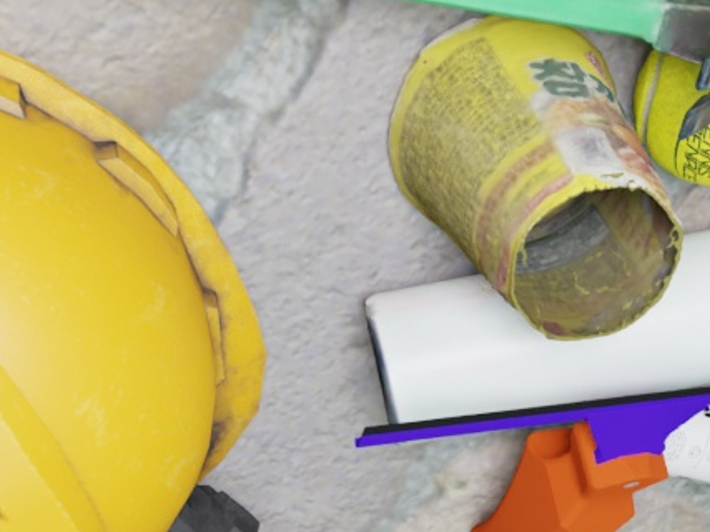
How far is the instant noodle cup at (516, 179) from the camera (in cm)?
58.5
